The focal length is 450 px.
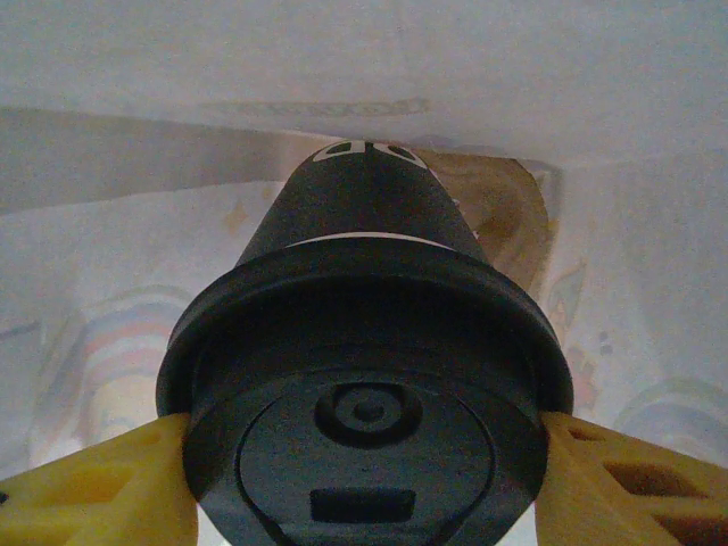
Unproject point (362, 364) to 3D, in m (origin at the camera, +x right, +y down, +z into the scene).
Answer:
(0.001, 0.013, 0.066)

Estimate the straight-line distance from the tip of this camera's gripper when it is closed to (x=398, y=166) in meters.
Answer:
0.076

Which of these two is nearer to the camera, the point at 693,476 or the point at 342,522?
the point at 693,476

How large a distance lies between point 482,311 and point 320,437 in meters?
0.036

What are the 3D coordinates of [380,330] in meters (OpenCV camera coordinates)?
(0.003, 0.009, 0.071)

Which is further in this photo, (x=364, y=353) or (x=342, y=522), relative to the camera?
(x=342, y=522)

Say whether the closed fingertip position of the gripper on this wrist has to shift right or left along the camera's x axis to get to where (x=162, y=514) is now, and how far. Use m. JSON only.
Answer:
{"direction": "left", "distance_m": 0.034}

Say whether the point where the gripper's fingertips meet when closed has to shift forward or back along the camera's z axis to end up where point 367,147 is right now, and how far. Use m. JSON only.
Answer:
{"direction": "forward", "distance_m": 0.047}

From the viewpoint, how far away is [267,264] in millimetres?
77

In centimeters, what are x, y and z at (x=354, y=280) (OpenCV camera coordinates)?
(-0.1, 0.1, 7.3)

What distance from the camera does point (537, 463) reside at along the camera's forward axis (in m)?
0.084

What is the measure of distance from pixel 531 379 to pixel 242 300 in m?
0.055

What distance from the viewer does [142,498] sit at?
6.6 centimetres

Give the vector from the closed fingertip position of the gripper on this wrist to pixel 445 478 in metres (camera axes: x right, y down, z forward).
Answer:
(0.015, 0.003, -0.009)

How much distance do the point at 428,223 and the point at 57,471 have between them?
8.0cm

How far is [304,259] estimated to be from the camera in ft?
0.244

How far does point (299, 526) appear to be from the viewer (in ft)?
0.300

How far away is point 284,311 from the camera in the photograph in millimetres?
77

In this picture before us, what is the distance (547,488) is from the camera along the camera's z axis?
8.4 centimetres

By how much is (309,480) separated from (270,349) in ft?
0.096

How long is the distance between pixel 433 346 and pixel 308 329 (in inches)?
0.79

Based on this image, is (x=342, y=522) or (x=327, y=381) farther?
(x=342, y=522)

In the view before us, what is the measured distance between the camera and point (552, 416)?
0.087 metres

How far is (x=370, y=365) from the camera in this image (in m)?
0.066
